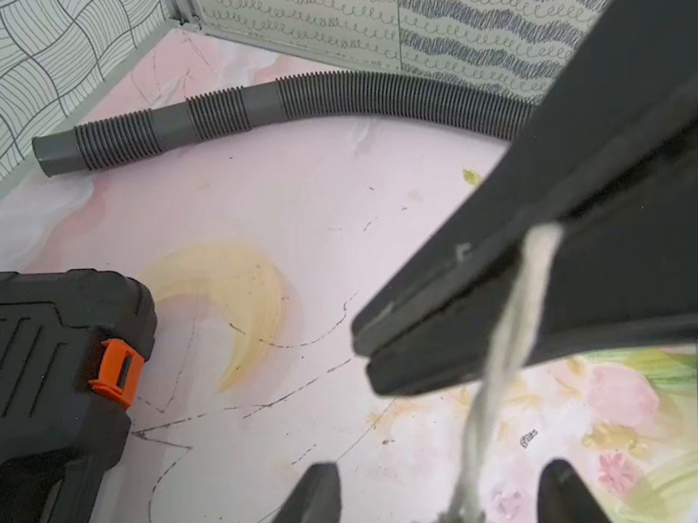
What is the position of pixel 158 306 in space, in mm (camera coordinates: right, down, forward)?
(-169, 35, 504)

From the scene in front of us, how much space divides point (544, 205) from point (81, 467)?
41.1 cm

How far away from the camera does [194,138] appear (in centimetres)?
59.0

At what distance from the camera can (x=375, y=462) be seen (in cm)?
41.0

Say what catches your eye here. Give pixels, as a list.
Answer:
- thin white cord (486, 405)

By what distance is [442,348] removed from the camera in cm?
7.1

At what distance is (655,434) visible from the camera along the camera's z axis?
386 millimetres

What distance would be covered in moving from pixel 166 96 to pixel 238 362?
1.160 feet

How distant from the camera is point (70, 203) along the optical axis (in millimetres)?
579

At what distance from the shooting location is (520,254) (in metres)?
0.062

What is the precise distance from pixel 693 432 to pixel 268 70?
1.969 feet

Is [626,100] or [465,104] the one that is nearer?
[626,100]

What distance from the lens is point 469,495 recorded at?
87mm

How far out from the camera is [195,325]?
49.1 centimetres

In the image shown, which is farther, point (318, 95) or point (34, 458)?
point (318, 95)

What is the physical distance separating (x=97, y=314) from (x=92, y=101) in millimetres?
373

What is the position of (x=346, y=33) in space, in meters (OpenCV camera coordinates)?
(-0.002, -0.305, 0.695)

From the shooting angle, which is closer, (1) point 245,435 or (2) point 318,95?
(1) point 245,435
